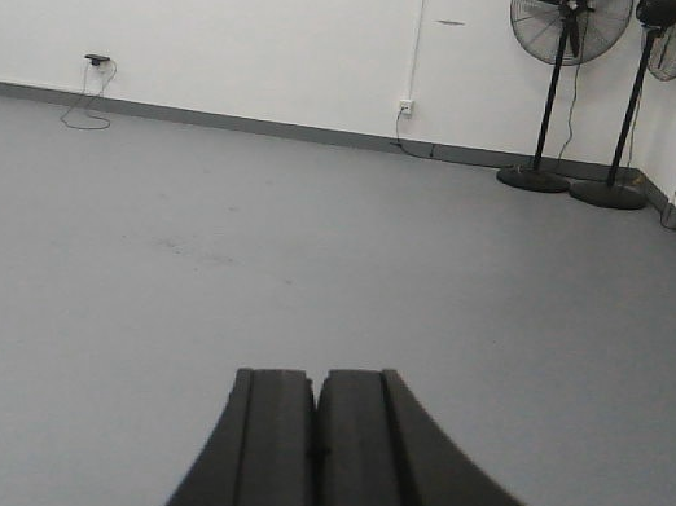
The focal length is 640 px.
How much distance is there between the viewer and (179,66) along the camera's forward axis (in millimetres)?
3879

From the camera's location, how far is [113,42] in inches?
152.87

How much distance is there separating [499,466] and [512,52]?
2.695 metres

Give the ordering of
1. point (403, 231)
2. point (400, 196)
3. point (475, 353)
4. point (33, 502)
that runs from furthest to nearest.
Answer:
1. point (400, 196)
2. point (403, 231)
3. point (475, 353)
4. point (33, 502)

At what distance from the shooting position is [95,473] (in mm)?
1321

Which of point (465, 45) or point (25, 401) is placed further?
point (465, 45)

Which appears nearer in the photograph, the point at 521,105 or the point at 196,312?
the point at 196,312

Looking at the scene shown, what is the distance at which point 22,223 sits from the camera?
247.2cm

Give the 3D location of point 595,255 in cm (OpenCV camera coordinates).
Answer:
(104.9, 0.9, 268.5)

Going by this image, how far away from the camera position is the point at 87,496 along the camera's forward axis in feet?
4.154

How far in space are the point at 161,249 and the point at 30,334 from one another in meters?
0.665

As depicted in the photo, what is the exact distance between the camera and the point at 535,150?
373.8cm

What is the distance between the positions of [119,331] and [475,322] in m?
1.090

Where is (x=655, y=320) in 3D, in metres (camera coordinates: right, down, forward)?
(1.056, 0.224, 2.200)

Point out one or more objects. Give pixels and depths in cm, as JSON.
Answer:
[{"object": "white wall", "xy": [225, 20], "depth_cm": 372.0}]

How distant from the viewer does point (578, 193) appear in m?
3.425

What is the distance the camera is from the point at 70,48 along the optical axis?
3.945m

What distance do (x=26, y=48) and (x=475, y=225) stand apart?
3042 mm
